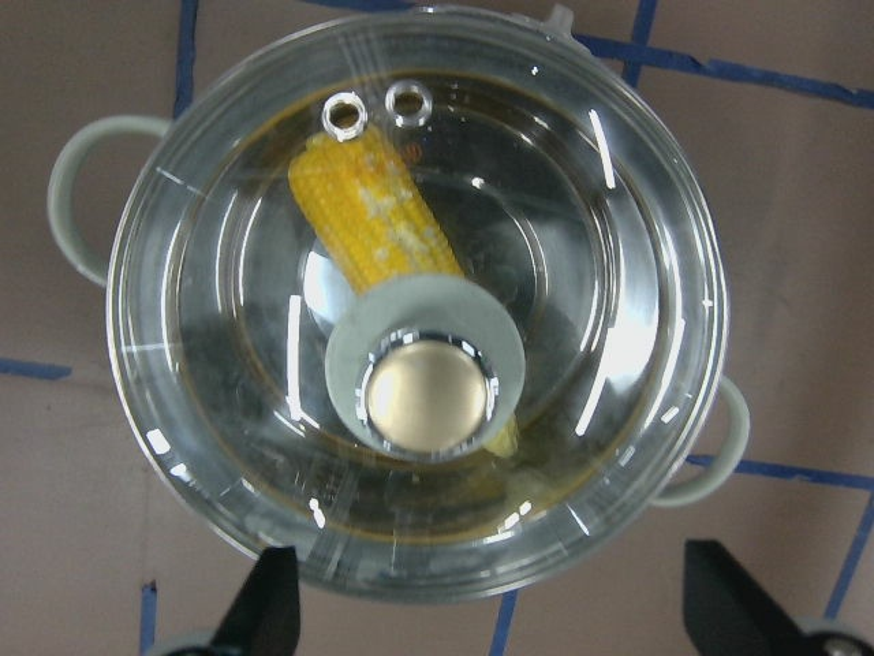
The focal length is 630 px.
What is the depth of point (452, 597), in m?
0.28
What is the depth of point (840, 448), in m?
0.42
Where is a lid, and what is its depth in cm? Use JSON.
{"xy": [444, 164], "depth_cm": 33.1}
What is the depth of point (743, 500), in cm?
42.9
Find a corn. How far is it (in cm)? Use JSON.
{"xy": [359, 198], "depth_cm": 27.8}
